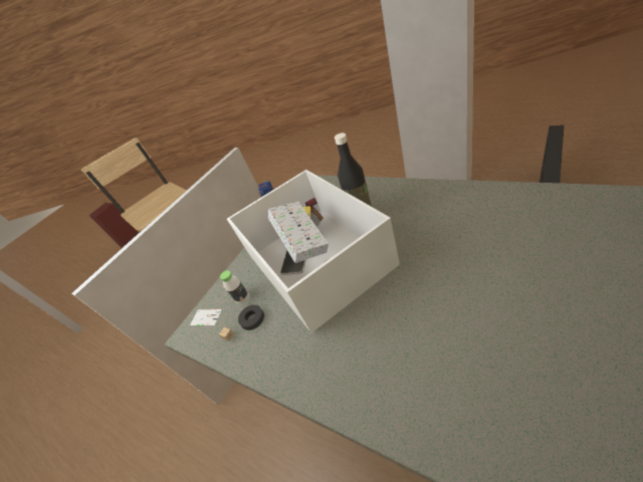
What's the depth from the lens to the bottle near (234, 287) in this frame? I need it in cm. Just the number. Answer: 91
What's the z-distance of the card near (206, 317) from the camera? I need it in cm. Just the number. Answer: 95
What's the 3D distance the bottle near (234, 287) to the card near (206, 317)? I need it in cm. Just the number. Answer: 14
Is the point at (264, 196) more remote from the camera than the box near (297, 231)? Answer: Yep
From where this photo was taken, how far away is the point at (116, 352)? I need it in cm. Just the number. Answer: 206
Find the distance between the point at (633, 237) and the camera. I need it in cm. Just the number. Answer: 74
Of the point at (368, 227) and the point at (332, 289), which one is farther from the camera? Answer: point at (368, 227)
